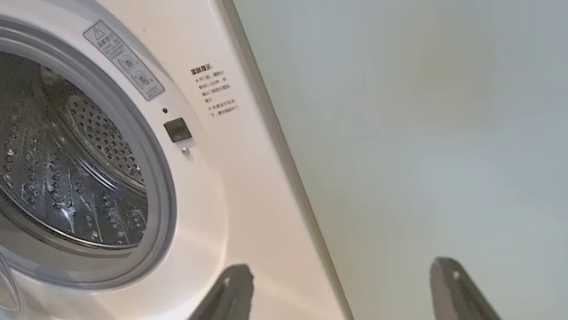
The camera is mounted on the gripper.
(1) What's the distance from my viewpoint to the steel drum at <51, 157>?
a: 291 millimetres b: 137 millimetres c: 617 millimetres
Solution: c: 617 millimetres
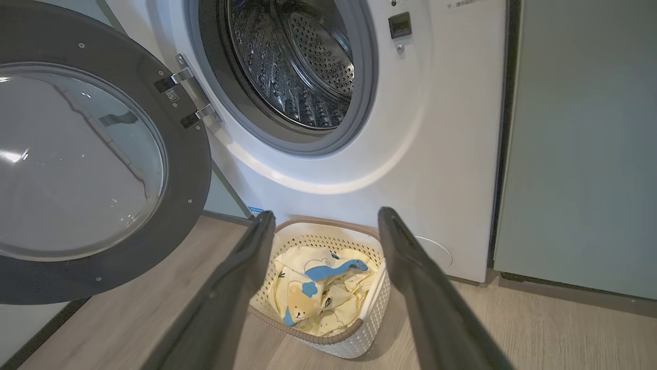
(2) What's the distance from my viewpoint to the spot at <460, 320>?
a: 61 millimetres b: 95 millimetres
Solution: a: 61 millimetres
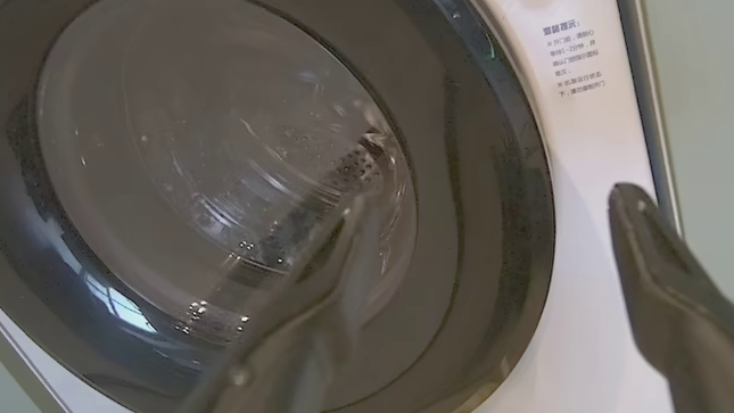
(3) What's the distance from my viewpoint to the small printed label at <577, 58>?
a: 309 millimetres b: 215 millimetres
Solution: a: 309 millimetres
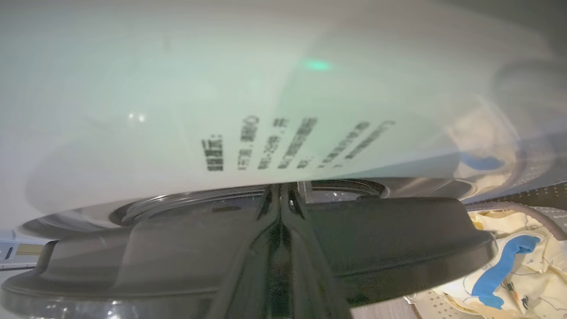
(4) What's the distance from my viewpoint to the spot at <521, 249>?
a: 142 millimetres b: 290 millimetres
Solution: b: 290 millimetres
